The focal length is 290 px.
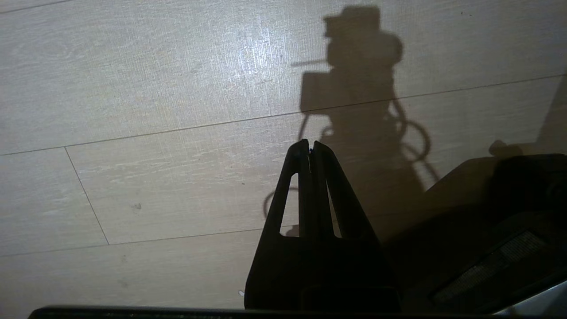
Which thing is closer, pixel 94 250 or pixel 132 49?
pixel 132 49

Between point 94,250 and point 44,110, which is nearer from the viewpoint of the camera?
point 44,110

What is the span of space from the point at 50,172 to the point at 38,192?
0.169 ft

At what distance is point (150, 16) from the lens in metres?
0.387

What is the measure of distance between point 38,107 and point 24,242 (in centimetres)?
28.6

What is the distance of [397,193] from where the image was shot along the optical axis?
18.59 inches

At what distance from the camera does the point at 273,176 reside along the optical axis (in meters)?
0.467

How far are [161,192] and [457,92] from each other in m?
0.487

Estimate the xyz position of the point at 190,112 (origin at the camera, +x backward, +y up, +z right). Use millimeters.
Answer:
(-434, 73, -141)

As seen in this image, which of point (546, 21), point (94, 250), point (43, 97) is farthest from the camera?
point (94, 250)

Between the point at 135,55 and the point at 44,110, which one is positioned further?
the point at 44,110

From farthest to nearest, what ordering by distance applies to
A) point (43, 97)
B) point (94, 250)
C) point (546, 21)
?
point (94, 250)
point (43, 97)
point (546, 21)

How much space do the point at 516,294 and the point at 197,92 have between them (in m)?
0.429

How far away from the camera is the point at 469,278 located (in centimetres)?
28.6

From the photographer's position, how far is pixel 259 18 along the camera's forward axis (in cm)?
38.3

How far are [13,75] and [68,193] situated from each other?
20.1cm

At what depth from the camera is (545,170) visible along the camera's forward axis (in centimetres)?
40.2

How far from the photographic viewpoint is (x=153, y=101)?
0.430 metres

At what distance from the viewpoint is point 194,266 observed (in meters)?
0.547

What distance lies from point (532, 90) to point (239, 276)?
1.841ft

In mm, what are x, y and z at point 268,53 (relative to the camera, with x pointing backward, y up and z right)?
(-399, 149, -23)

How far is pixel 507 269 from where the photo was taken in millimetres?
263

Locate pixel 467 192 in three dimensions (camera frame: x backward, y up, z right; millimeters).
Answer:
(-466, -51, 298)
